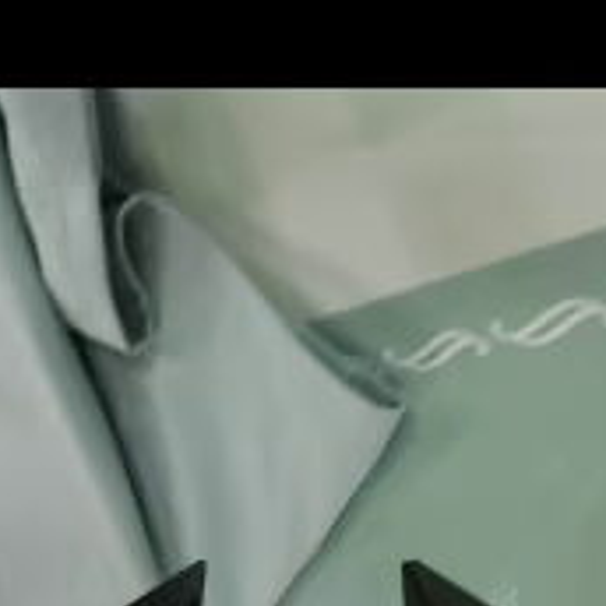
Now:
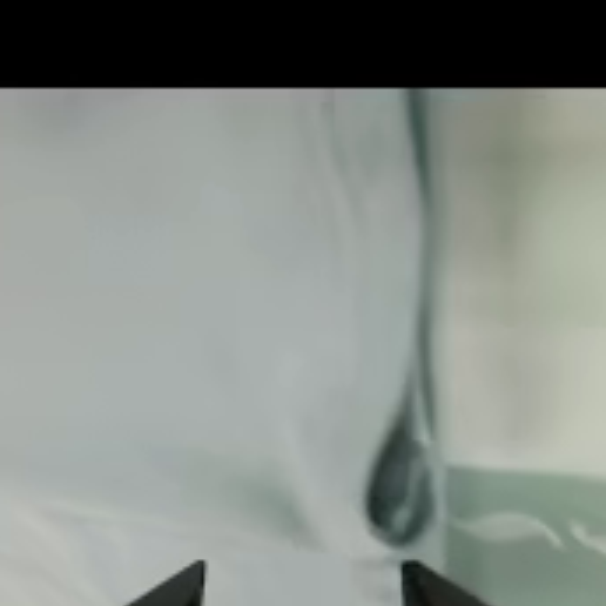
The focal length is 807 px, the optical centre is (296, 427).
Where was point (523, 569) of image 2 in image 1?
[468, 395]
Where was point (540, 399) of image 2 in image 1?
[428, 198]
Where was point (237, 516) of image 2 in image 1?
[238, 429]
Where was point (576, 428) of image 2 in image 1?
[462, 215]
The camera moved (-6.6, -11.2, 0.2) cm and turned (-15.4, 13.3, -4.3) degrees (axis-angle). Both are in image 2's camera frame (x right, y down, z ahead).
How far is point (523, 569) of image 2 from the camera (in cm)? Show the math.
In image 1: (468, 395)
Lens distortion: small
With the camera's turn undone = (468, 395) rotated by (15.4, -13.3, 4.3) degrees = (291, 179)
Disparity in y = 179 - 569 = -390 px
Pixels from centre = 179 - 427 = -248 px
Depth = (focal length · move down - pixels from centre · move ahead) / disparity = (807 · (-11.2) - (-248) · 0.2) / (-390) = (-9038.4 - (-49.6)) / (-390) = -8988.8 / (-390) = 23.0 cm
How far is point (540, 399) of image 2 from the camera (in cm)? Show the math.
In image 1: (428, 198)
Lens distortion: small
With the camera's turn undone = (428, 198) rotated by (15.4, -13.3, 4.3) degrees = (270, -53)
Disparity in y = -53 - 399 = -452 px
Pixels from centre = -53 - 427 = -480 px
Depth = (focal length · move down - pixels from centre · move ahead) / disparity = (807 · (-11.2) - (-480) · 0.2) / (-452) = (-9038.4 - (-96)) / (-452) = -8942.4 / (-452) = 19.8 cm
